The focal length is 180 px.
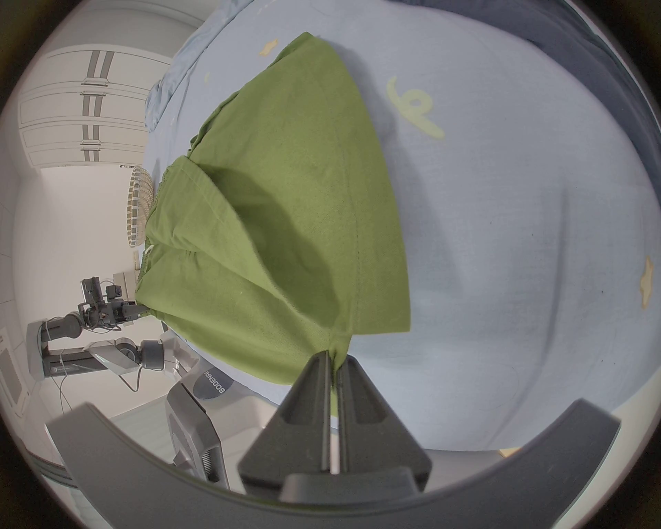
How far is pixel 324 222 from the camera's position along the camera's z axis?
0.11m

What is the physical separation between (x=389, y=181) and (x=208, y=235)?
0.14 meters

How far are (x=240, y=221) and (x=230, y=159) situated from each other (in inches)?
2.77

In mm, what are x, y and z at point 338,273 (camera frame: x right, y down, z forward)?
(5, 6, 107)

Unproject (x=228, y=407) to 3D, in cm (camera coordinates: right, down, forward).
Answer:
(-13.5, 19.0, 17.8)

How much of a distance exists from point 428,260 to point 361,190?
0.172 ft

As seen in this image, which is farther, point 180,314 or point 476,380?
point 180,314

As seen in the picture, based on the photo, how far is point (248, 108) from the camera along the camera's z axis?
0.12 m

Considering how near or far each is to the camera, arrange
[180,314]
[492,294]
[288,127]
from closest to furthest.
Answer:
[492,294], [288,127], [180,314]

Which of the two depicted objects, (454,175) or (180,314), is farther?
(180,314)

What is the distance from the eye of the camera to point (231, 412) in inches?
6.82

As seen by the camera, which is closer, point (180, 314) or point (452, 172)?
point (452, 172)

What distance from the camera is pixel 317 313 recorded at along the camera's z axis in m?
0.11

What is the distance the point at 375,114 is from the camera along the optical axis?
8.8 cm

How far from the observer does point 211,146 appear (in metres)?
0.14

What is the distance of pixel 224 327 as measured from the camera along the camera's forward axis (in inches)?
5.81

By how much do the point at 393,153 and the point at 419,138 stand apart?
0.02 metres

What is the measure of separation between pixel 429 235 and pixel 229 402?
29.3 centimetres

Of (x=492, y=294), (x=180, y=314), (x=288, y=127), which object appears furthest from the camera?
(x=180, y=314)

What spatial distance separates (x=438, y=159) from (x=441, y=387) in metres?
0.13

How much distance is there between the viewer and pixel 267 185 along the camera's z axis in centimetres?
12.3

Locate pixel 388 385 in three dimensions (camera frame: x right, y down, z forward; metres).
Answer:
(0.040, 0.082, 0.103)

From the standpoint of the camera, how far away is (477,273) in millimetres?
75
